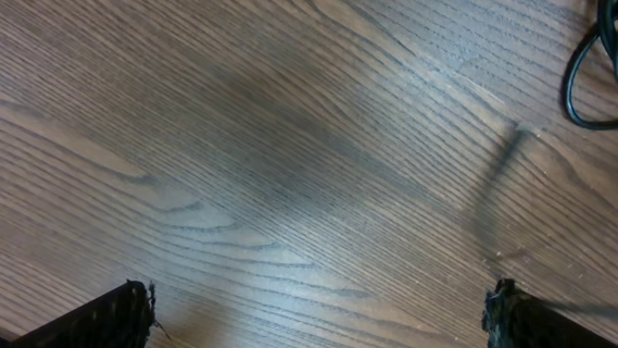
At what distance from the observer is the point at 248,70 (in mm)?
223

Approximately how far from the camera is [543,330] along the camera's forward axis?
0.072 m

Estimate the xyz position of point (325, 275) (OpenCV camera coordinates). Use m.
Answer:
(0.012, 0.076, 0.264)

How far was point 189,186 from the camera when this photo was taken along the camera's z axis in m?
0.250

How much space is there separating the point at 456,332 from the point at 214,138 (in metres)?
0.235

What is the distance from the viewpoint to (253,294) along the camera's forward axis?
274 millimetres

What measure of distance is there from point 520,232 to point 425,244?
2.65 inches

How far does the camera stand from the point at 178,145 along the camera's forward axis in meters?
0.242

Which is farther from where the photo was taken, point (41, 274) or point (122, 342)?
point (41, 274)

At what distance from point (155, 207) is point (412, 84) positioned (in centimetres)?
19.5

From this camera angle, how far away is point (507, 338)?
0.277ft

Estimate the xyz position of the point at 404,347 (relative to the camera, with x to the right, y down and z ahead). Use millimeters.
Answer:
(77, 140, 280)

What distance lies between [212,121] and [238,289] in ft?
0.428

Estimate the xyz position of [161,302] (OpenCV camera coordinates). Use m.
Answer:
(-0.117, 0.102, 0.284)

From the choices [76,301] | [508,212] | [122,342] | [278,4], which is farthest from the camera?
[76,301]

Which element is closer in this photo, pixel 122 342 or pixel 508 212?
pixel 122 342

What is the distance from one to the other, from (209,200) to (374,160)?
4.67 inches

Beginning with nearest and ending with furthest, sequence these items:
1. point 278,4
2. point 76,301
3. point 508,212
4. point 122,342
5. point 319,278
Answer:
1. point 122,342
2. point 278,4
3. point 508,212
4. point 319,278
5. point 76,301

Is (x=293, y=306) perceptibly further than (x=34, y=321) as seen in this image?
No

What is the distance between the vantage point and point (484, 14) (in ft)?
0.662

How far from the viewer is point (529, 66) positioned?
8.20 inches

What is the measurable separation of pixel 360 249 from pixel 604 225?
0.562ft

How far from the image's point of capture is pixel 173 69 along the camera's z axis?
0.742ft
